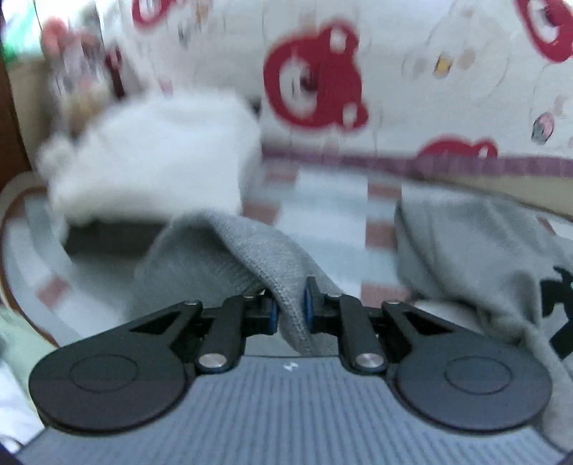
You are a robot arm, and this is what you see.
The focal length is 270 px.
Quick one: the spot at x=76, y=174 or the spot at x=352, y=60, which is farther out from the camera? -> the spot at x=352, y=60
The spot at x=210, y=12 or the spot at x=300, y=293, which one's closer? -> the spot at x=300, y=293
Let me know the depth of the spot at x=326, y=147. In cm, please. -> approximately 54.4 centimeters
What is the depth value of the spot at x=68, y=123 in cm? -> approximately 40.6 centimeters
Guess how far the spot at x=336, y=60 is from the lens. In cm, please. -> approximately 44.4 centimeters
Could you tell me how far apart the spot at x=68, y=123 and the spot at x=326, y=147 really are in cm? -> approximately 58.0 centimeters
